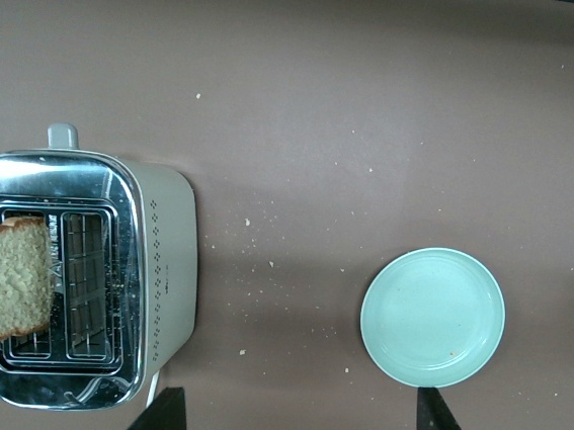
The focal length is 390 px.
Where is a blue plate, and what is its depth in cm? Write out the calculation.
Pixel: (432, 308)
Opposite edges: (360, 317), (504, 317)
Apparent span = 504 - 360 = 144 px
Physical span ≈ 20.0 cm
Depth = focal length · physical span / apparent span = 390 · 20.0 / 144 = 54.2 cm
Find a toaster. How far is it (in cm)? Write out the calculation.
Pixel: (119, 217)
Opposite edges: (98, 153), (98, 408)
Apparent span = 408 - 153 = 255 px
Physical span ≈ 24.1 cm
Depth = focal length · physical span / apparent span = 390 · 24.1 / 255 = 36.9 cm
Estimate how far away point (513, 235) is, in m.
0.55
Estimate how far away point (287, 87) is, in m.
0.51
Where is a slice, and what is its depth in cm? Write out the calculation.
Pixel: (25, 287)
Opposite edges: (26, 217), (26, 334)
Apparent span = 334 - 217 = 117 px
Physical span ≈ 10.7 cm
Depth = focal length · physical span / apparent span = 390 · 10.7 / 117 = 35.7 cm
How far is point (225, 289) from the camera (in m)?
0.55
